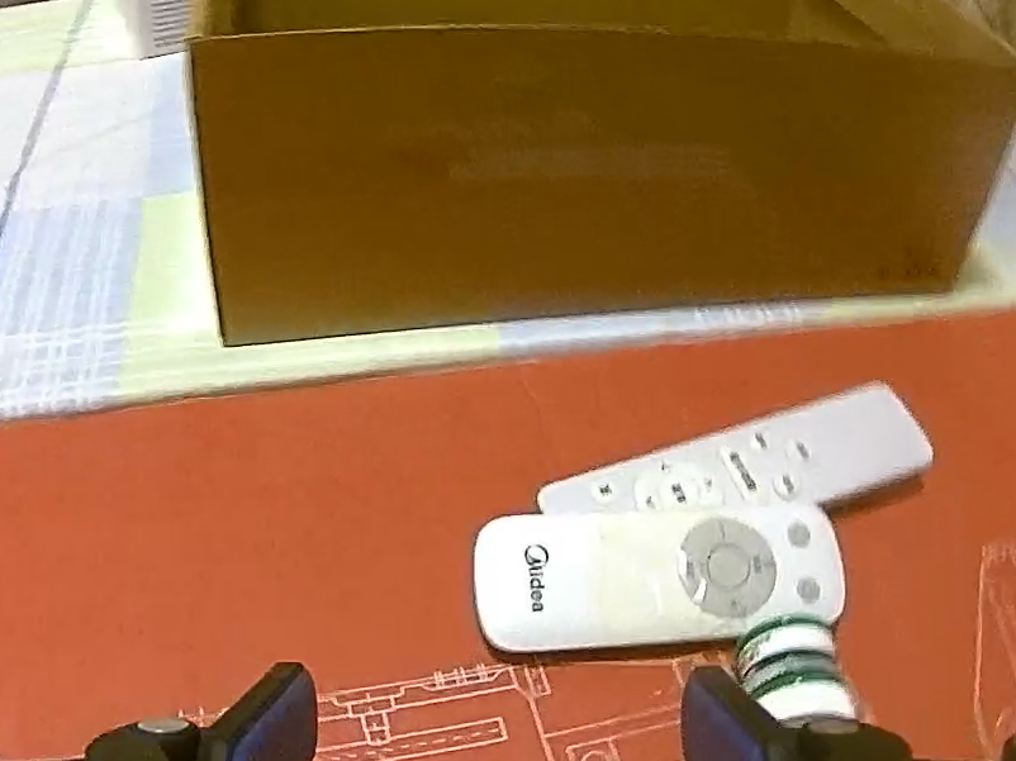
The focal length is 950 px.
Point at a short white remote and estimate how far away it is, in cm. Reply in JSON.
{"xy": [552, 578], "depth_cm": 27.4}
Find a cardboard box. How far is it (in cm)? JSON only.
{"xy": [468, 98], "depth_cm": 29.7}
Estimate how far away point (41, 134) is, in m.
0.460
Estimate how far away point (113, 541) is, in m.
0.292
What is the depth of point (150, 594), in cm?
28.0
